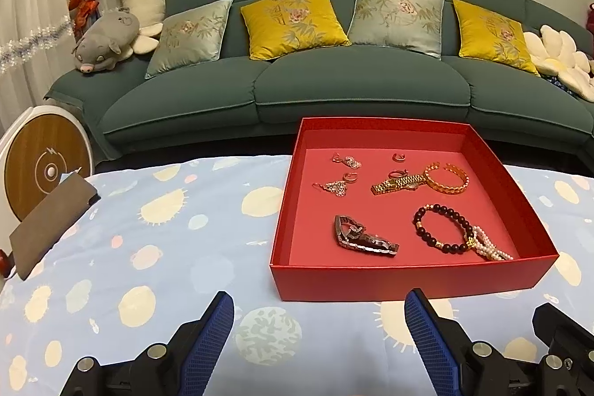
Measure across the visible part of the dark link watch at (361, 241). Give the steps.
True size ≈ 5.6 cm
Opposite edges: (334, 225), (387, 256)
Size in pixels = √((387 - 334)² + (256 - 225)²) = 61 px
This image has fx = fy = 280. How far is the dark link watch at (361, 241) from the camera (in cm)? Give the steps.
Depth = focal length · true size / size in pixels = 280 · 5.6 / 61 = 25.7 cm
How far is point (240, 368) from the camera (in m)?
0.176
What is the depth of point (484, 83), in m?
0.725
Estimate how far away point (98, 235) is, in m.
0.279
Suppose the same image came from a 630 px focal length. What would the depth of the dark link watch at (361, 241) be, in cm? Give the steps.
Depth = focal length · true size / size in pixels = 630 · 5.6 / 61 = 57.8 cm
